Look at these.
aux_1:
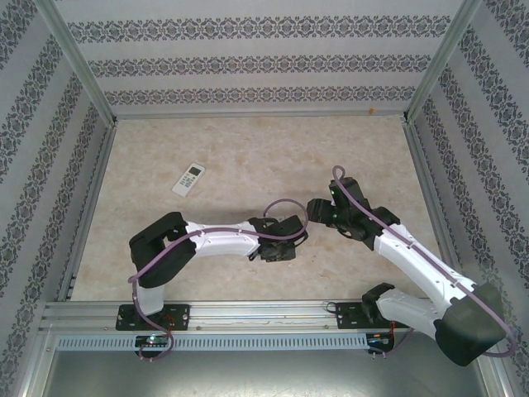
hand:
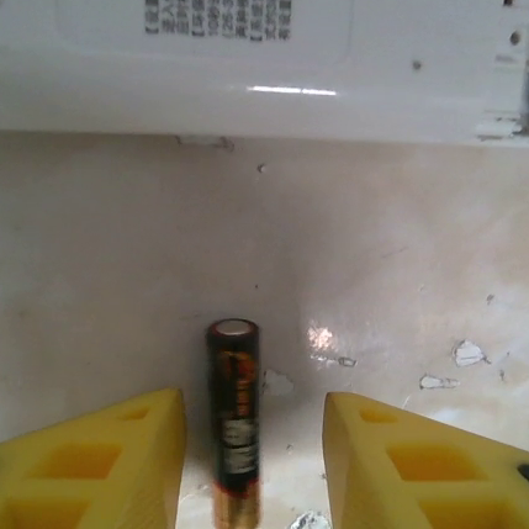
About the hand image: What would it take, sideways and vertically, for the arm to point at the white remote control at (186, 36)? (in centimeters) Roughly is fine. 1 centimetre to the left, 7 centimetres up.
